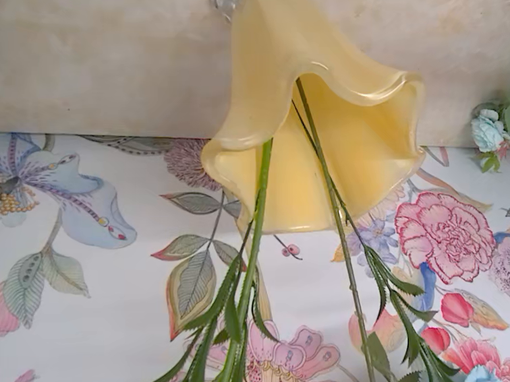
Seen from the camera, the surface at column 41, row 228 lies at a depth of 46.7 centimeters.
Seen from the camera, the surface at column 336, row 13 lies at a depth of 46.5 centimeters.
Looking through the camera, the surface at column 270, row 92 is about 25.3 centimeters away.
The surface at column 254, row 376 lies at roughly 41.4 centimeters from the camera.
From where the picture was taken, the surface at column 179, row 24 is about 44.9 centimeters away.
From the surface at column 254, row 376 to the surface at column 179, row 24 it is 30.8 centimeters.
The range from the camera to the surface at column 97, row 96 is 49.6 centimeters.
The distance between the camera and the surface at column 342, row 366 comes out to 42.8 centimeters.
